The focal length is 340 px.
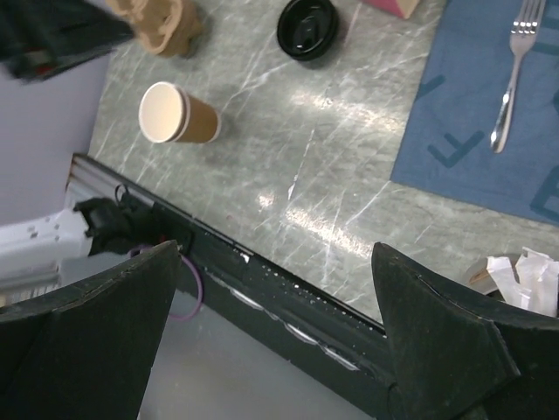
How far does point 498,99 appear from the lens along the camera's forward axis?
0.388 m

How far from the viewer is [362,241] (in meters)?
0.472

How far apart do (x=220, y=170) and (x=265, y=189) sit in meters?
0.097

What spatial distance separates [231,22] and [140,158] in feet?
1.022

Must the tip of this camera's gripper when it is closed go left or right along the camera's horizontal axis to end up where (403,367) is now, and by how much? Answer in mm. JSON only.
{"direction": "right", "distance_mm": 43}

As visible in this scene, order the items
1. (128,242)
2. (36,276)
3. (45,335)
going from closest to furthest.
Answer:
(45,335)
(128,242)
(36,276)

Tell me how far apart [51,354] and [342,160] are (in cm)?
44.4

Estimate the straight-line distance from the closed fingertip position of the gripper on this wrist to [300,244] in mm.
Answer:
371

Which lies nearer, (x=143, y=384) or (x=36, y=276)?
(x=143, y=384)

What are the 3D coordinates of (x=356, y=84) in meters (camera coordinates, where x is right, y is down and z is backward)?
(0.097, -0.170, -0.471)

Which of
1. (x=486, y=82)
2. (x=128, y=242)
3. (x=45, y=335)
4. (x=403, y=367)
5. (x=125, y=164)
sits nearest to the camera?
(x=45, y=335)

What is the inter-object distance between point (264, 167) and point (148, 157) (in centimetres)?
26.8

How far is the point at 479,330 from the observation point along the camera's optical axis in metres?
0.065

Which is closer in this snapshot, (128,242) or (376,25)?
(376,25)

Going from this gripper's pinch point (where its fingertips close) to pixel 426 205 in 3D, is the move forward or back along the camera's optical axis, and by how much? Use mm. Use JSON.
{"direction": "forward", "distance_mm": 283}

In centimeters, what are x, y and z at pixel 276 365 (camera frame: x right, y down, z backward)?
(-1.5, 24.7, -53.8)

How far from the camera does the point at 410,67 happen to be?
438mm

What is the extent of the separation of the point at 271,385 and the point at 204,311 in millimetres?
167

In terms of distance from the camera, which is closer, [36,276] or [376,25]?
[376,25]

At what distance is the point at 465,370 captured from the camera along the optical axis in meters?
0.070

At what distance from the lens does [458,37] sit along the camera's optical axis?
0.403m

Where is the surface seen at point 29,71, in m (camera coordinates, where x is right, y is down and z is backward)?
(-0.213, -0.114, -0.282)

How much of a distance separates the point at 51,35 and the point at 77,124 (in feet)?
1.854

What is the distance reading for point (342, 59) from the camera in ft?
1.573

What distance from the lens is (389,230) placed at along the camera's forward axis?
455 mm

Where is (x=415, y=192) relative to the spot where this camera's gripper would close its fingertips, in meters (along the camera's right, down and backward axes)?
(0.171, -0.039, -0.289)

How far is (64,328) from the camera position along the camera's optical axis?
7.3 cm
